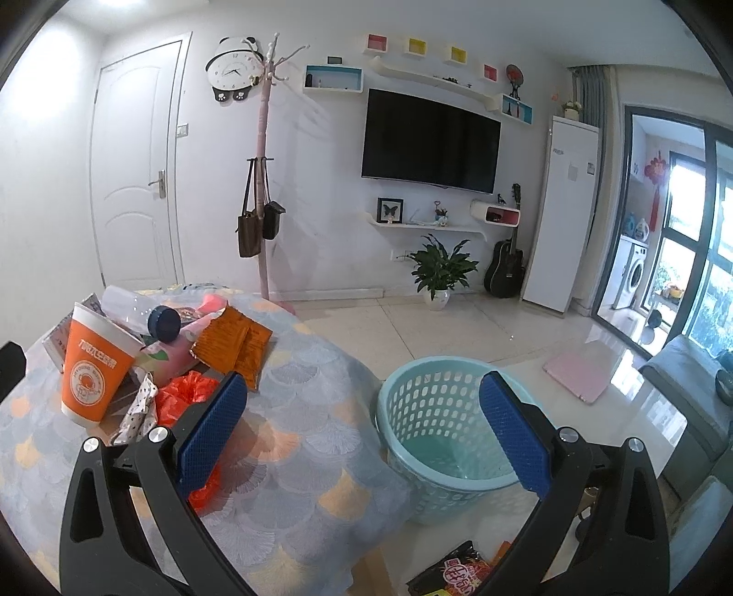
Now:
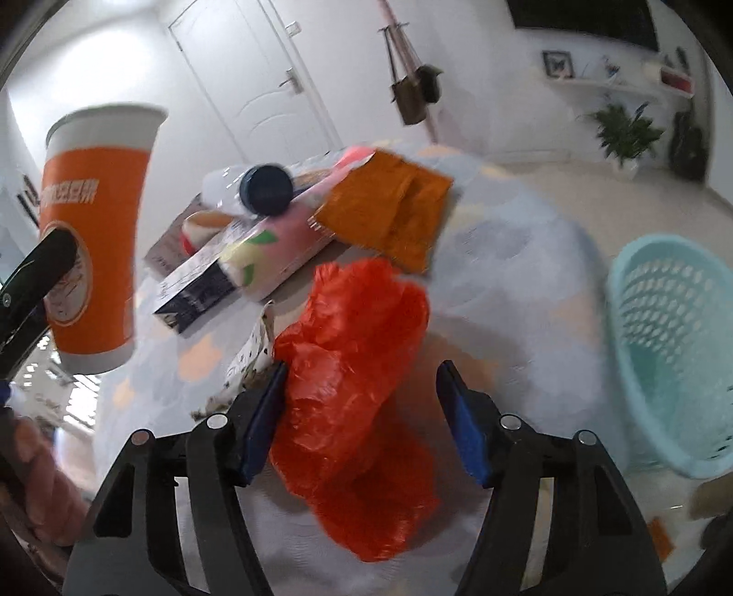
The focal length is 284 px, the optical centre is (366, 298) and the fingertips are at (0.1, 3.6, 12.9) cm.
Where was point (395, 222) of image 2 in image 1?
[238, 358]
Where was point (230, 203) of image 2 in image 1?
[135, 322]
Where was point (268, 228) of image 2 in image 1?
[162, 350]
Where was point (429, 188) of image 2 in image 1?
[257, 337]
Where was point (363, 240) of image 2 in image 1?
[220, 369]
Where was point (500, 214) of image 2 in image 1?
[301, 357]
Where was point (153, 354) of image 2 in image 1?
[56, 423]
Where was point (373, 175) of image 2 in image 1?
[225, 325]
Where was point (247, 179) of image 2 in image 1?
[156, 316]
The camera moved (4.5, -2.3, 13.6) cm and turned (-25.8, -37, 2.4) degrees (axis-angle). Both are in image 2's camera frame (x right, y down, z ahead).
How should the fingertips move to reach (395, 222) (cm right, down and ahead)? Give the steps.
Match in image 1: (238, 358)
Lens distortion: too large to triangulate
Estimated depth ~ 19.5 cm
Right of the camera ~ 2.1 cm
Down from the camera ~ -5.4 cm
Offset = (right, down, depth) - fingertips = (2.1, -5.4, 19.5) - (0.1, 3.6, 12.9) = (2.0, -9.0, 6.6) cm
Would the fingertips close on that exact spot? no
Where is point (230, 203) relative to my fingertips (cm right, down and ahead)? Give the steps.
Match in image 1: (135, 322)
Lens distortion: too large to triangulate
Estimated depth ~ 21.0 cm
Right of the camera ~ -11.5 cm
Down from the camera ~ -8.0 cm
Offset = (right, down, depth) - fingertips = (-11.5, -8.0, 21.0) - (0.1, 3.6, 12.9) = (-11.6, -11.6, 8.1) cm
Would the fingertips close on that exact spot? no
